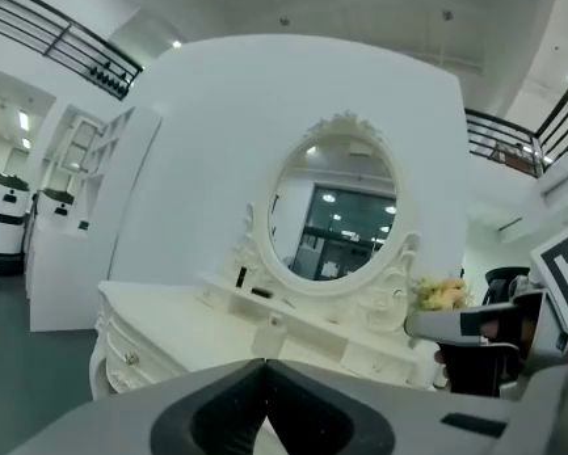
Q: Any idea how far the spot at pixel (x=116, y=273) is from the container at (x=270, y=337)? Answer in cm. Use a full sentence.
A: Going straight from the spot at pixel (x=116, y=273) to the container at (x=270, y=337) covers 147.3 cm.
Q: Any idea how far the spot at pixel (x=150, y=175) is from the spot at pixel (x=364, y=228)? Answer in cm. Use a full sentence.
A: Going straight from the spot at pixel (x=150, y=175) to the spot at pixel (x=364, y=228) covers 144.1 cm.
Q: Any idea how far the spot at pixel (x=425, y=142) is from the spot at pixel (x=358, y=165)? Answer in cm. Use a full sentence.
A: Going straight from the spot at pixel (x=425, y=142) to the spot at pixel (x=358, y=165) covers 26.5 cm.
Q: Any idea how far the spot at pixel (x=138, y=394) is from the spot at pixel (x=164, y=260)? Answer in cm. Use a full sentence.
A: Going straight from the spot at pixel (x=138, y=394) to the spot at pixel (x=164, y=260) covers 110.7 cm.
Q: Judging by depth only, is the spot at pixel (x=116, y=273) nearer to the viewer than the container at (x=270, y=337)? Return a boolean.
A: false
